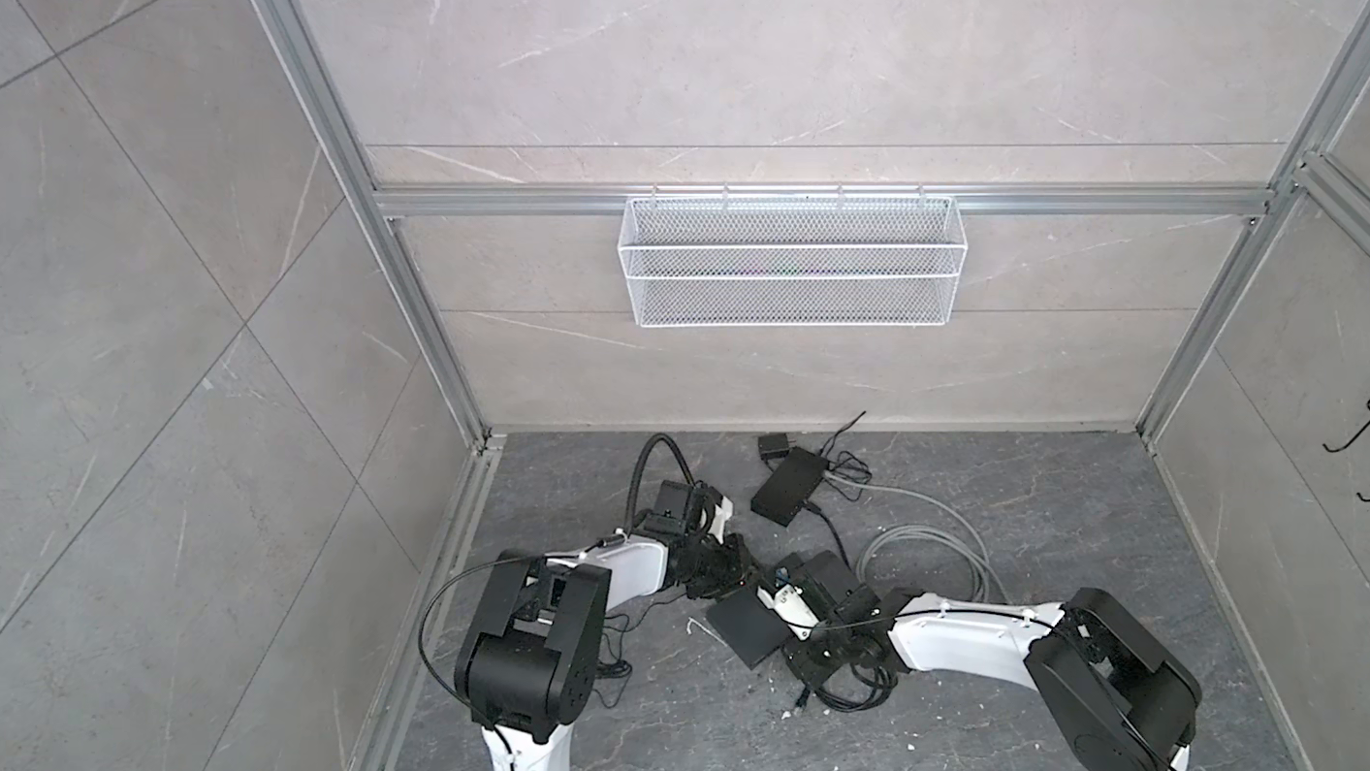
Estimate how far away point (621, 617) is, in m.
1.00
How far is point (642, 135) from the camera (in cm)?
89.2
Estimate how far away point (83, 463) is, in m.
0.57
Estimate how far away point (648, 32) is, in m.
0.80
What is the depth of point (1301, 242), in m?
0.93
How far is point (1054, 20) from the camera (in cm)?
79.2
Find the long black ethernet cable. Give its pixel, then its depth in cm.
(807, 502), 112.4 cm
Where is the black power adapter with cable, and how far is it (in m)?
(773, 446), 1.200 m
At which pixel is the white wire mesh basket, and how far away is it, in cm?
(677, 273), 95.9 cm
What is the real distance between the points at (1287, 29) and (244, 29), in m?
1.15
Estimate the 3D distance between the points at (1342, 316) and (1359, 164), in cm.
17.6
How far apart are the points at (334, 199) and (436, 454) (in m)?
0.42
